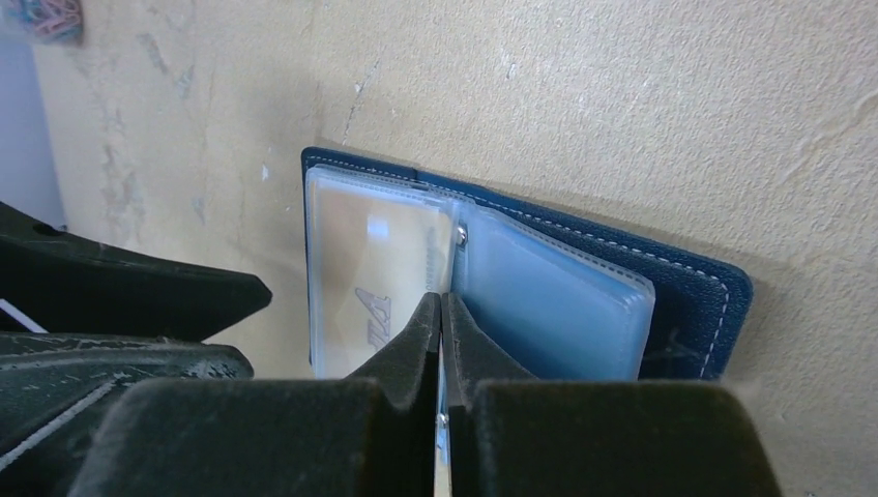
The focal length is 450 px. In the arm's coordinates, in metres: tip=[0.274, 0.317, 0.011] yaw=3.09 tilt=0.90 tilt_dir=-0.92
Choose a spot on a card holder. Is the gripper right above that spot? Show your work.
Card holder: pixel (602, 304)
Where the gripper would land: (455, 296)
Offset right in the picture: about 0.053 m
Offset up in the picture: about 0.013 m
Picture right, in the arm's axes = (cos(yaw), sin(yaw)) = (cos(3.09), sin(3.09)) = (-0.999, 0.052)
Picture up, in the arm's axes = (-sin(yaw), cos(yaw)) = (-0.052, -0.999)
Move = offset right * picture right + offset up * picture up = 0.053 * (-0.999, 0.052) + 0.013 * (-0.052, -0.999) = (-0.054, -0.010) m
Target = tip + move = (0.274, 0.317) + (-0.054, -0.010) = (0.220, 0.307) m
Distance to move = sqrt((-0.054)^2 + (-0.010)^2) = 0.055 m
Lined up (within 0.02 m)? 0.055 >= 0.02, so no
